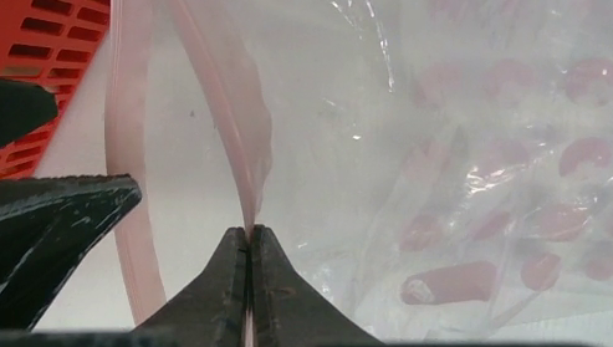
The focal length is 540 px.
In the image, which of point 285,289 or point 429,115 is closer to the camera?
point 285,289

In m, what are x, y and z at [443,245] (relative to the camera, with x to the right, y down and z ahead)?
(0.090, 0.048, 0.367)

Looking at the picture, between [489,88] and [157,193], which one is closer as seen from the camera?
[489,88]

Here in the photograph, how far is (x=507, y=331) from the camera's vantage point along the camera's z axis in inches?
14.33

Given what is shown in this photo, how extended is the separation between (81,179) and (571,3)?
30.6 cm

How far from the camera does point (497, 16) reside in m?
0.344

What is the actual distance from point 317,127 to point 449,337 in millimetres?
168

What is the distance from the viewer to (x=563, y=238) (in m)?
0.352

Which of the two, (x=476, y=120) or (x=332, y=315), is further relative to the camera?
(x=476, y=120)

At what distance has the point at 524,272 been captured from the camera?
358mm

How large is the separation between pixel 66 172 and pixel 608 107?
1.274 feet

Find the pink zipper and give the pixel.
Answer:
(224, 82)

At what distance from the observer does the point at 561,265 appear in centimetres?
35.4

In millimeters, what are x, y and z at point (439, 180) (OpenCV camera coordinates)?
(86, 5, 363)

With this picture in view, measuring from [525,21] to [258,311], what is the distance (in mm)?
313

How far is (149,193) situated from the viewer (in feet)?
1.339

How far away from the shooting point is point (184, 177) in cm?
40.0

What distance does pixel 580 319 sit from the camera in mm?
356
